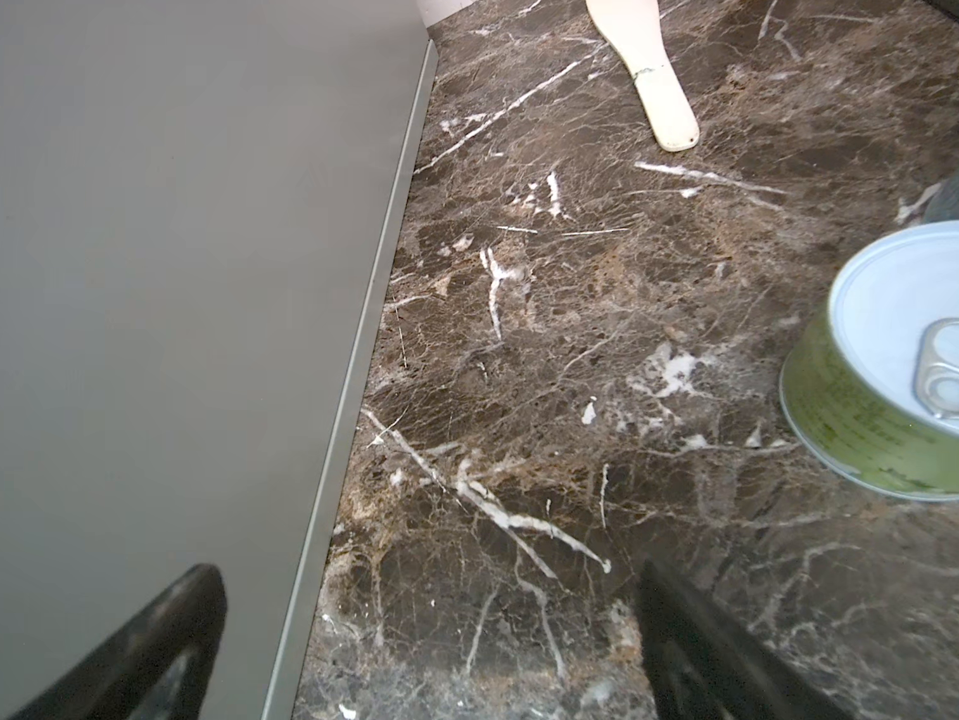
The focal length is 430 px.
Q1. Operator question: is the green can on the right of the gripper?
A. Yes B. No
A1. A. Yes

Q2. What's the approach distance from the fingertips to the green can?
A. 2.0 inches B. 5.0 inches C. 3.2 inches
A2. A. 2.0 inches

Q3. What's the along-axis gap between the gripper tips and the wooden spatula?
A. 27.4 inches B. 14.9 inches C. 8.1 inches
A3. B. 14.9 inches

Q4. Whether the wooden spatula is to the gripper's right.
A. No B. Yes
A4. B. Yes

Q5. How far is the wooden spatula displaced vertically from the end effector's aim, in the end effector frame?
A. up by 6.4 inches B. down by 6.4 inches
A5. A. up by 6.4 inches

